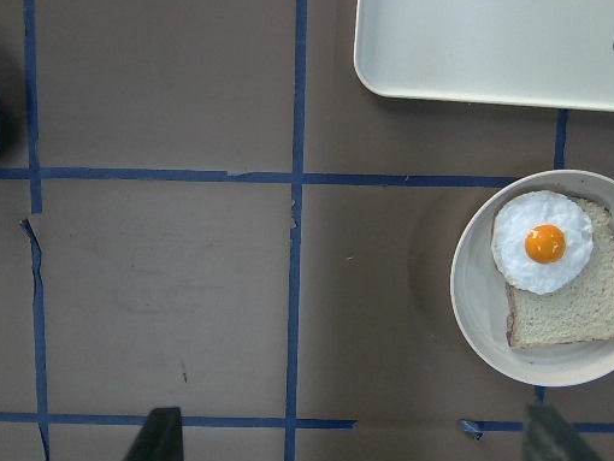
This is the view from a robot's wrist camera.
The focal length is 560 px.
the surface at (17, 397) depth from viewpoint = 54.1 centimeters
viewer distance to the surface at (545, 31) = 49.7 centimeters
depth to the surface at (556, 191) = 50.7 centimeters
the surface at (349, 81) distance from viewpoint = 50.3 centimeters
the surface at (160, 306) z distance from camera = 53.0 centimeters
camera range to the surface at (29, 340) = 53.3 centimeters
